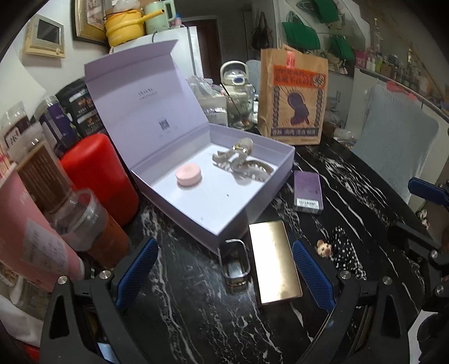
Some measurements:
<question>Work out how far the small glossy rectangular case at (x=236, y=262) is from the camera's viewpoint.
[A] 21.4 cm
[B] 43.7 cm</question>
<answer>[A]</answer>
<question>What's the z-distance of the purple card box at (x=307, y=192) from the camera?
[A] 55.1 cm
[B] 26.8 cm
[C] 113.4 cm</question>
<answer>[B]</answer>
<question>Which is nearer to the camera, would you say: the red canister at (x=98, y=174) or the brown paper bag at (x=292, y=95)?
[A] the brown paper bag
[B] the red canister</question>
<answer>[B]</answer>
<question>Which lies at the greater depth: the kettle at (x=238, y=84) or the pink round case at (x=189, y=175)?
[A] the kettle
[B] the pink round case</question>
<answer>[A]</answer>
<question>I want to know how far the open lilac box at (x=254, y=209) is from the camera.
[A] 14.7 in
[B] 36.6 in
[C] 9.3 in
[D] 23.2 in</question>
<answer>[C]</answer>
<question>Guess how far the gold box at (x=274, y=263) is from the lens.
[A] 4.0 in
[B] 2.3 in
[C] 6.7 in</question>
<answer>[C]</answer>
